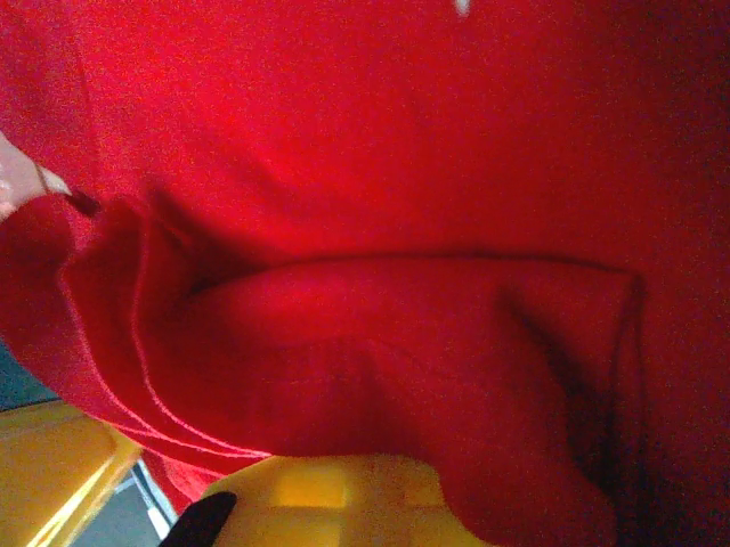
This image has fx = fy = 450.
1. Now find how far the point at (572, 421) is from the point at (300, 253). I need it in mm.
57 mm
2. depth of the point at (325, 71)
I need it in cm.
7.1 cm
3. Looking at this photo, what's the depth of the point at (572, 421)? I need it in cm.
6.7 cm
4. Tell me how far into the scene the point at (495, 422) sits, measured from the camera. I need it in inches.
2.4 in
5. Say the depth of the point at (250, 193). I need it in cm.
9.1 cm
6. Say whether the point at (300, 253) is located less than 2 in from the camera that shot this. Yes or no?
No
